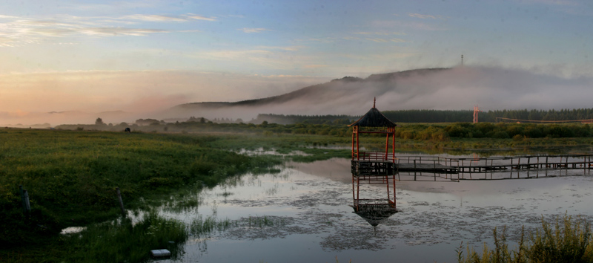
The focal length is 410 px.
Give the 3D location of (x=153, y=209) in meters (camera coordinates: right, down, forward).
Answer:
(-6.51, 3.53, 18.50)

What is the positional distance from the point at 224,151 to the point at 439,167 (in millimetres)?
21990

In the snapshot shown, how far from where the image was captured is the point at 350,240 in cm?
1502

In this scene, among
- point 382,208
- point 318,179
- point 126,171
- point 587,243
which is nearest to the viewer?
point 587,243

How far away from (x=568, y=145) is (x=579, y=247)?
248 feet

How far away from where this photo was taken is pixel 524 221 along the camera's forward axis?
58.9 ft

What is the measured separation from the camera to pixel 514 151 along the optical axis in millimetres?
58406

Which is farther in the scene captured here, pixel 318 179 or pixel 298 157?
pixel 298 157

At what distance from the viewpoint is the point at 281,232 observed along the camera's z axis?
16.2m

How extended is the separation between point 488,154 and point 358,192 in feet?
113

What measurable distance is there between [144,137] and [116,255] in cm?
4912

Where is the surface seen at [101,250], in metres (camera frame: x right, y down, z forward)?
(-6.19, 3.78, 12.90)

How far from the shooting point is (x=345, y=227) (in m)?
16.7

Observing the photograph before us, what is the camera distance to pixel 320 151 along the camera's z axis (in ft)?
182

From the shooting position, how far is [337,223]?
689 inches

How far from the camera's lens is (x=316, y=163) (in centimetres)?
4269

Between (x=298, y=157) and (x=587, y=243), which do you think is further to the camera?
(x=298, y=157)

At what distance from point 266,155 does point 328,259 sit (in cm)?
3606

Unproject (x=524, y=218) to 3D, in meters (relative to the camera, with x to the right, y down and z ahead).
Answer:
(10.34, 3.95, 18.39)

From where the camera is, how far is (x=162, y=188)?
79.5 ft

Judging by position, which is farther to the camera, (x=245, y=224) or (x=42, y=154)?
(x=42, y=154)

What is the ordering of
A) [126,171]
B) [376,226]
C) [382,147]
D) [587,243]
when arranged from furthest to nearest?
[382,147] → [126,171] → [376,226] → [587,243]

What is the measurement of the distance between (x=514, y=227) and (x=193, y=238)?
13008 mm
